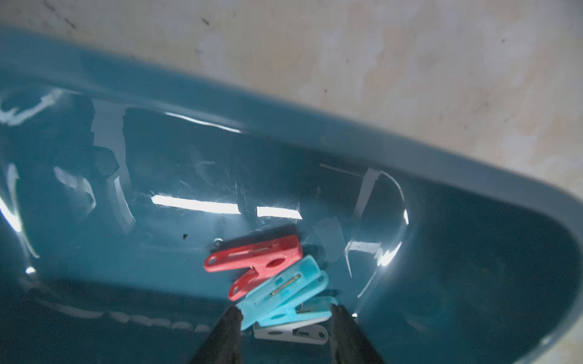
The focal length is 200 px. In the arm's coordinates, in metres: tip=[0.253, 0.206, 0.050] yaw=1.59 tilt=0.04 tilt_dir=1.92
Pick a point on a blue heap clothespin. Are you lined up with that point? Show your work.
Blue heap clothespin: pixel (276, 297)
Where the gripper would land: (287, 264)
Gap right in the image ≈ -0.006 m
Gap up in the image ≈ -0.023 m
Image right, in the arm's axes = (cos(yaw), sin(yaw)) = (cos(1.59), sin(1.59)) = (-0.019, 1.000)
Image up, in the arm's axes = (-sin(yaw), cos(yaw)) = (-1.000, -0.019)
Move = gap right · image right + gap up · image up = -0.006 · (-0.019, 1.000) + (-0.023) · (-1.000, -0.019) = (0.023, -0.006) m
New position = tip + move = (0.253, 0.206) + (0.023, -0.006) = (0.276, 0.200) m
Distance to move = √(0.023² + (-0.006)²) = 0.024 m
Lined up (within 0.02 m)? 0.024 ≥ 0.02, so no
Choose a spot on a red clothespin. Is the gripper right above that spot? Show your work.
Red clothespin: pixel (272, 255)
Where the gripper would land: (287, 264)
Gap right in the image ≈ -0.008 m
Gap up in the image ≈ 0.006 m
Image right, in the arm's axes = (cos(yaw), sin(yaw)) = (cos(1.59), sin(1.59)) = (-0.019, 1.000)
Image up, in the arm's axes = (-sin(yaw), cos(yaw)) = (-1.000, -0.019)
Move = gap right · image right + gap up · image up = -0.008 · (-0.019, 1.000) + 0.006 · (-1.000, -0.019) = (-0.006, -0.008) m
New position = tip + move = (0.253, 0.206) + (-0.006, -0.008) = (0.247, 0.198) m
Distance to move = √((-0.006)² + (-0.008)²) = 0.010 m
Lined up (within 0.02 m)? 0.010 < 0.02, so yes
